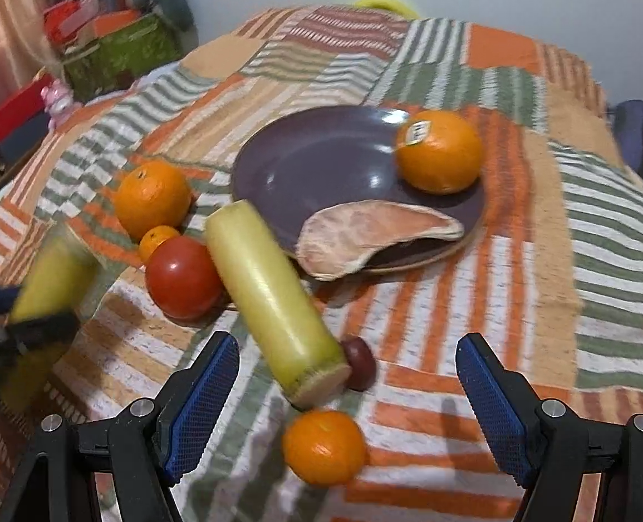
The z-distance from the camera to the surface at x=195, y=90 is 40.0 cm.
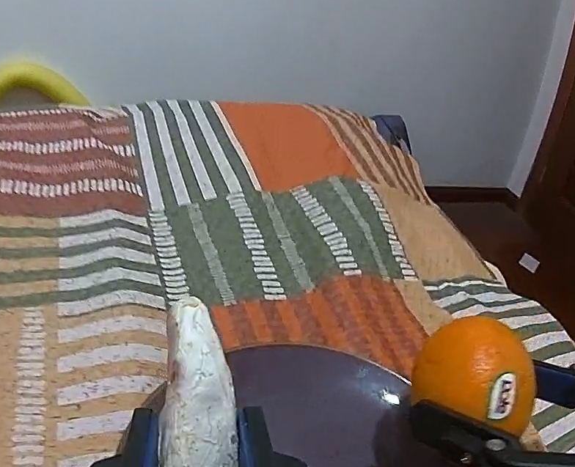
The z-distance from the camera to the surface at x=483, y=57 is 161.4 cm.
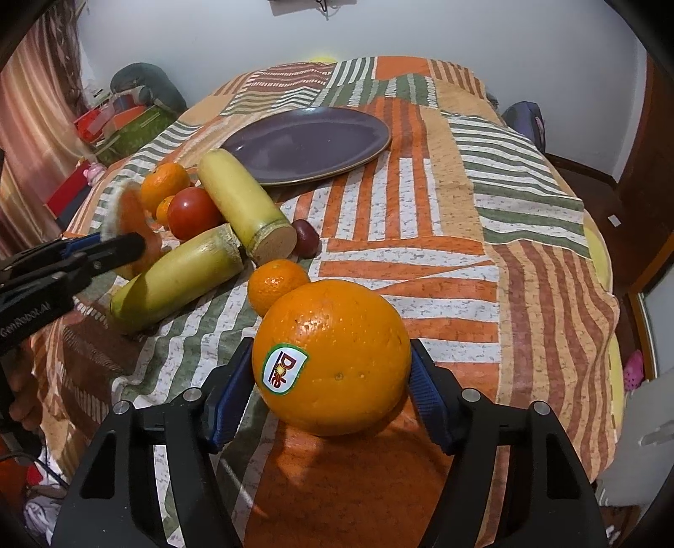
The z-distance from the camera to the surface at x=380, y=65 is 41.5 cm.
